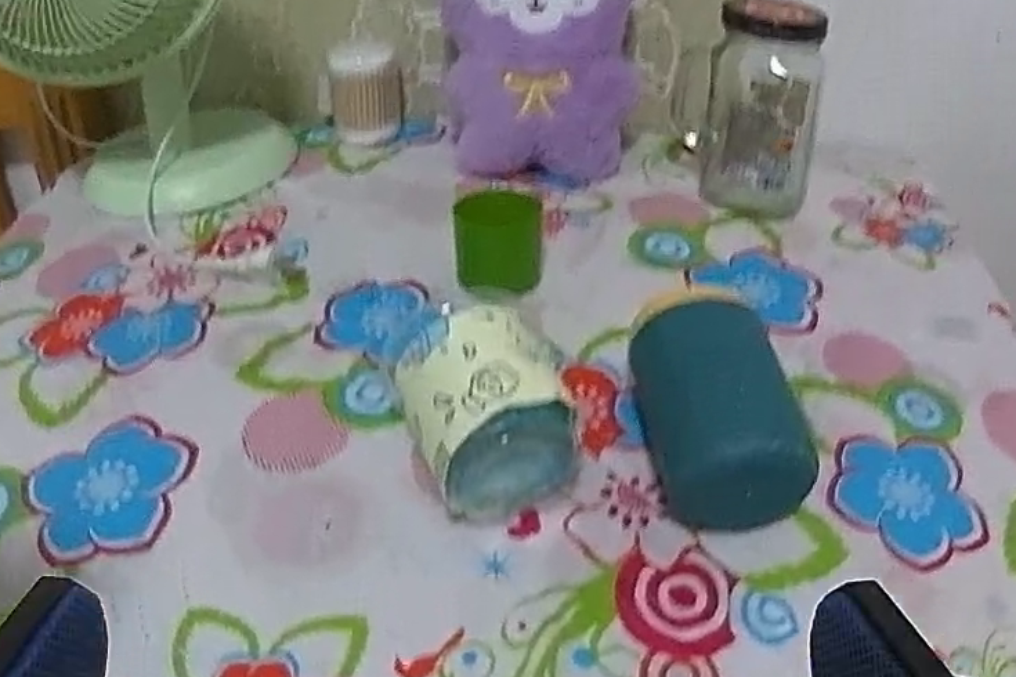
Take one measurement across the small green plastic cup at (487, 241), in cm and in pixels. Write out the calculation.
True size: about 4.9 cm
Opposite edges: (455, 241), (542, 241)
Size in pixels = 542 - 455 = 87 px
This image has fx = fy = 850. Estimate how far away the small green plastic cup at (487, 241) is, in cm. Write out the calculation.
Depth = focal length * true size / size in pixels = 850 * 4.9 / 87 = 47.9 cm
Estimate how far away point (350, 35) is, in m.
0.670
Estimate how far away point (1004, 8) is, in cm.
56.4
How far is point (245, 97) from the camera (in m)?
0.714
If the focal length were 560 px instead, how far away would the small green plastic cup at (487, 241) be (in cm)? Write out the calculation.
Depth = focal length * true size / size in pixels = 560 * 4.9 / 87 = 31.5 cm
